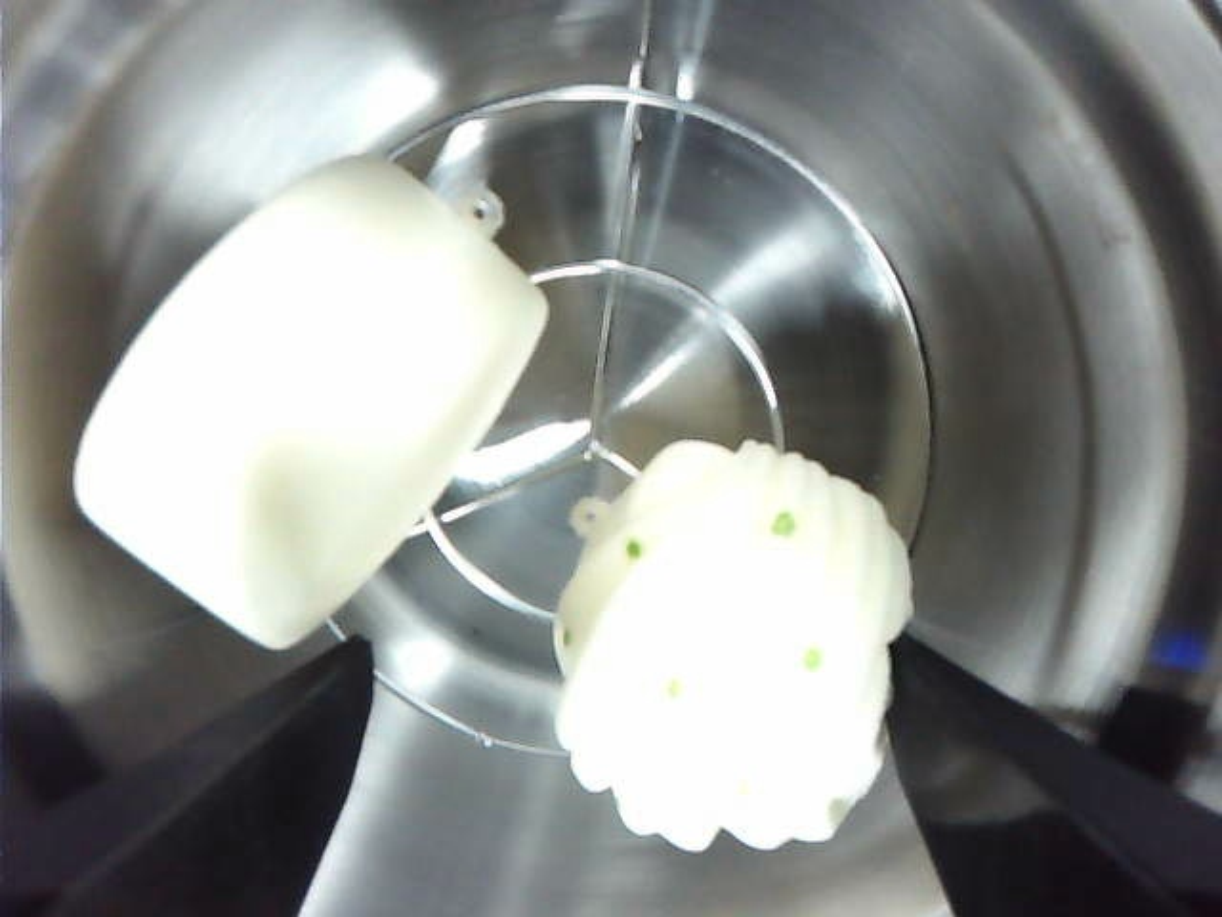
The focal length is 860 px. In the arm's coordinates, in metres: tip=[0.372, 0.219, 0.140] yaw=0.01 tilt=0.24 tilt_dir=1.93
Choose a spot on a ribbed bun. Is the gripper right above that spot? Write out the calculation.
Ribbed bun: at (737, 640)
Where the gripper would land: (633, 662)
Offset right in the image ≈ 0.014 m
Offset up in the image ≈ 0.008 m
Image right, in the arm's axes = (cos(yaw), sin(yaw)) = (cos(0.01), sin(0.01)) = (1.000, 0.010)
Image up, in the arm's axes = (-sin(yaw), cos(yaw)) = (-0.010, 1.000)
Move = offset right × image right + offset up × image up = 0.014 × (1.000, 0.010) + 0.008 × (-0.010, 1.000) = (0.014, 0.008) m
New position = tip + move = (0.372, 0.219) + (0.014, 0.008) = (0.386, 0.227) m
Length of the move = √(0.014² + 0.008²) = 0.016 m
Lined up (within 0.02 m)? 0.016 < 0.02, so yes
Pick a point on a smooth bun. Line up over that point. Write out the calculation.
Smooth bun: at (304, 419)
Where the gripper would land: (633, 662)
Offset right in the image ≈ -0.036 m
Offset up in the image ≈ 0.036 m
Image right, in the arm's axes = (cos(yaw), sin(yaw)) = (cos(0.01), sin(0.01)) = (1.000, 0.010)
Image up, in the arm's axes = (-sin(yaw), cos(yaw)) = (-0.010, 1.000)
Move = offset right × image right + offset up × image up = -0.036 × (1.000, 0.010) + 0.036 × (-0.010, 1.000) = (-0.036, 0.036) m
New position = tip + move = (0.372, 0.219) + (-0.036, 0.036) = (0.336, 0.255) m
Length of the move = √((-0.036)² + 0.036²) = 0.051 m
Lined up before moving (within 0.02 m)? 0.051 ≥ 0.02, so no
